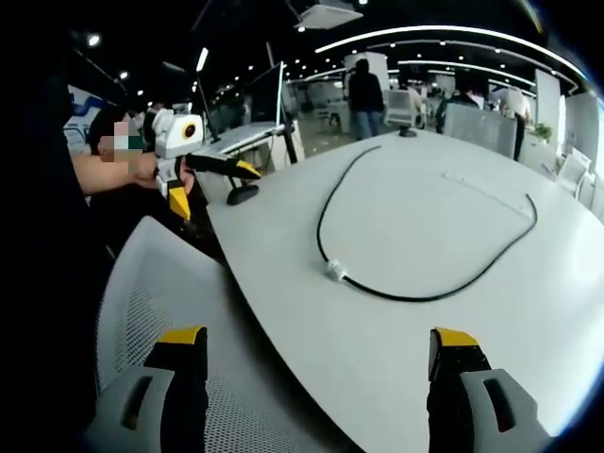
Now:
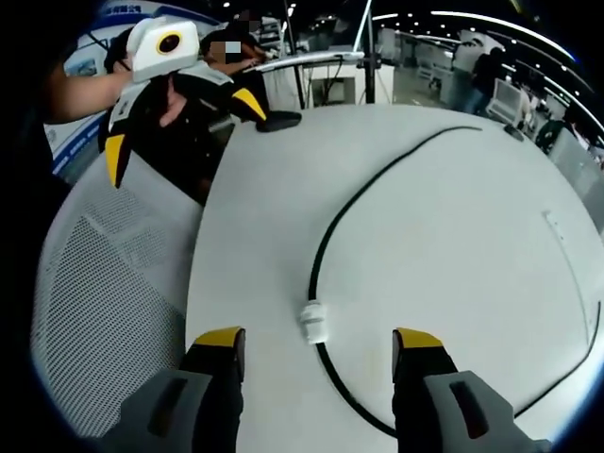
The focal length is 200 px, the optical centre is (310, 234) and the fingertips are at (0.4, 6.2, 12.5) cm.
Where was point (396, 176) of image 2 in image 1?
[339, 199]
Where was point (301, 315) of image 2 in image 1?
[326, 271]
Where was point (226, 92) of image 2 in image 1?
[232, 165]
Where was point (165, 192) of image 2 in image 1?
[191, 253]
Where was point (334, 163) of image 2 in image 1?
[298, 206]
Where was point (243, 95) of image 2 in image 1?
[243, 164]
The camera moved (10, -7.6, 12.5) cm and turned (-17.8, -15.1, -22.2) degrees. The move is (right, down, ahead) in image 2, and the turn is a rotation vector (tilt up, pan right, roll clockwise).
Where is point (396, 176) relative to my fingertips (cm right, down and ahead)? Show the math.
Match in image 1: (339, 199)
Lens distortion: too large to triangulate
Depth ~ 24.6 cm
Right of the camera ~ 11.7 cm
Down from the camera ~ -7.7 cm
From the fingertips = (right, down, depth) - fingertips = (11.7, -7.7, 24.6) - (0.4, 6.2, 12.5) = (11.3, -13.9, 12.1) cm
Between the fingers? no
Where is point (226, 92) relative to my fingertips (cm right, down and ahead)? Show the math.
Match in image 1: (232, 165)
Lens distortion: too large to triangulate
Depth ~ 15.7 cm
Right of the camera ~ -8.8 cm
Down from the camera ~ -14.8 cm
From the fingertips = (right, down, depth) - fingertips = (-8.8, -14.8, 15.7) - (0.4, 6.2, 12.5) = (-9.2, -21.0, 3.2) cm
Between the fingers? no
